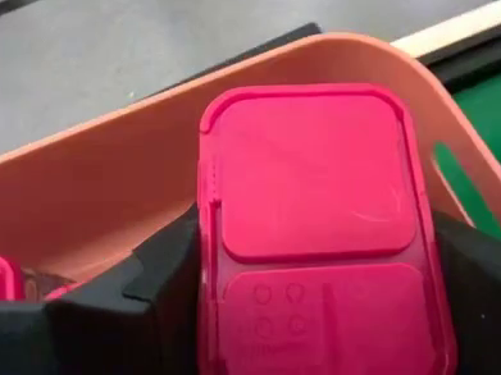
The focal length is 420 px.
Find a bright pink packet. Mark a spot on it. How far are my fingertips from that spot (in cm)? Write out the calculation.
Where the fingertips would meet: at (308, 221), depth ~ 11.0 cm
Bright pink packet: at (305, 172), depth ~ 8.8 cm
Forward = object depth - fingertip depth = 8.8 - 11.0 = -2.2 cm
Right of the fingertips ~ -0.3 cm
Down from the fingertips ~ -1.4 cm
Total distance = sqrt(forward**2 + right**2 + down**2) = sqrt((-2.2)**2 + (-0.3)**2 + (-1.4)**2) = 2.6 cm
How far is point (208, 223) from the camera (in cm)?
8.6
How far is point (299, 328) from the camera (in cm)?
7.7
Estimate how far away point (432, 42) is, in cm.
23.3
